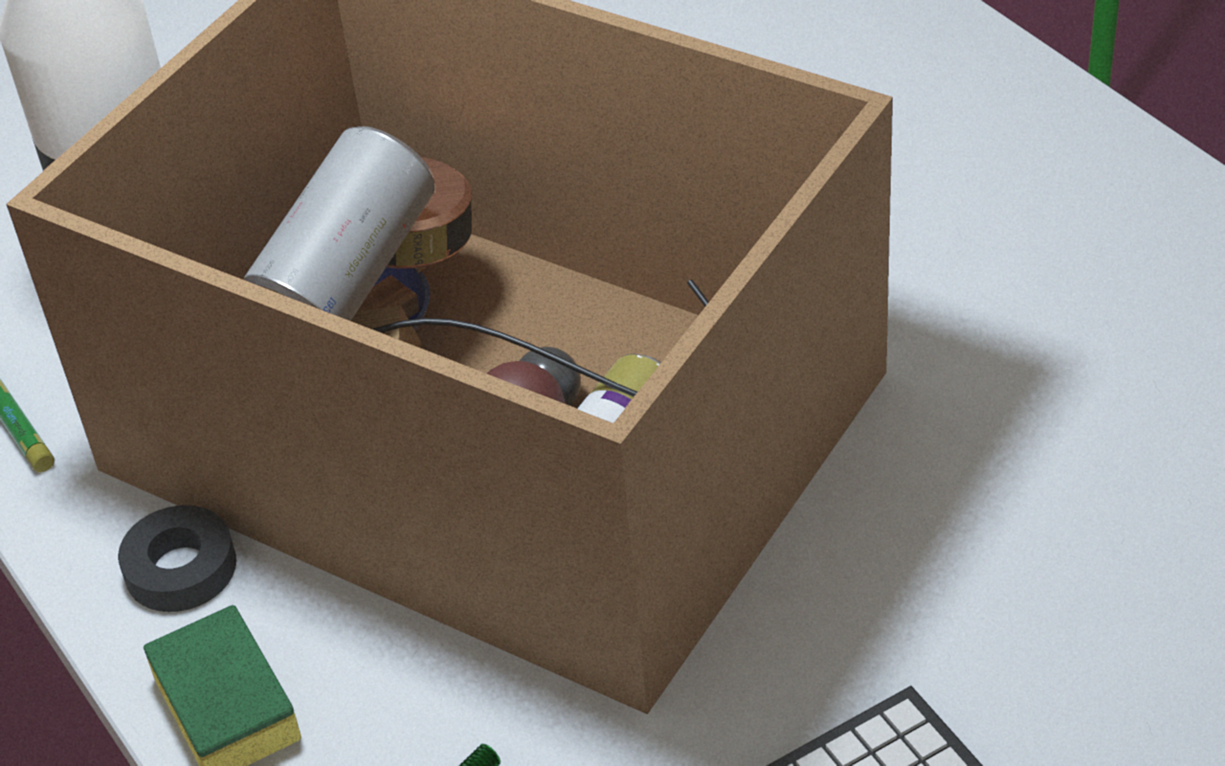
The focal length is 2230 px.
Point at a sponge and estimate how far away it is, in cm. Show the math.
Position in the image: (222, 690)
Edge pixels: (173, 716), (271, 667)
Size in pixels = √((271 − 173)² + (716 − 667)²) = 110 px
Real size ≈ 5.9 cm
Distance from the camera = focal length × real size ÷ size in pixels = 2230 × 5.9 ÷ 110 = 119.6 cm
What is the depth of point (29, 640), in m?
2.341
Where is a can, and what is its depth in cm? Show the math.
Position in the image: (346, 223)
Edge pixels: (300, 195), (392, 256)
Size in pixels = √((392 − 300)² + (256 − 195)²) = 110 px
Real size ≈ 6.5 cm
Distance from the camera = focal length × real size ÷ size in pixels = 2230 × 6.5 ÷ 110 = 131.8 cm
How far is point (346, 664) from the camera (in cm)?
127.6
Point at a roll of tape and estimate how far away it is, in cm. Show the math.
Position in the image: (187, 577)
Edge pixels: (122, 576), (231, 540)
Size in pixels = √((231 − 122)² + (576 − 540)²) = 115 px
Real size ≈ 6.6 cm
Distance from the camera = focal length × real size ÷ size in pixels = 2230 × 6.6 ÷ 115 = 128.0 cm
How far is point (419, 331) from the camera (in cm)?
146.2
